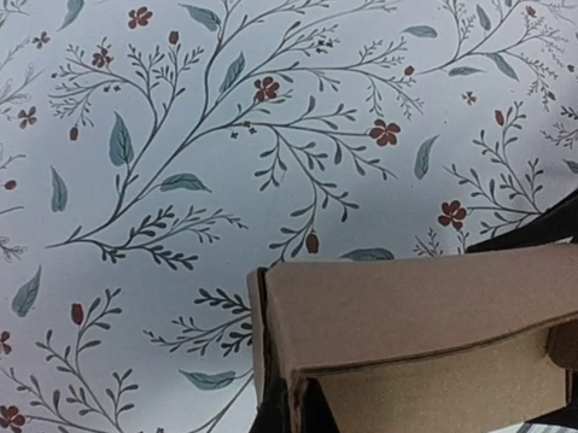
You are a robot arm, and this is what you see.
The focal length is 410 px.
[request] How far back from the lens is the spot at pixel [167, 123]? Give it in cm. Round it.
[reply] 22 cm
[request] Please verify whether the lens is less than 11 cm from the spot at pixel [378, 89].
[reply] nope
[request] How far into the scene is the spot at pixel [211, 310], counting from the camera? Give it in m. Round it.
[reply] 0.21 m
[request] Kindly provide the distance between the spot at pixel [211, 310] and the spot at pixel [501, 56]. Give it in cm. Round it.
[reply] 26 cm
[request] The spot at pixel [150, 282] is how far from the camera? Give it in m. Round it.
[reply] 0.20 m
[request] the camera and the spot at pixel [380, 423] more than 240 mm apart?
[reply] nope
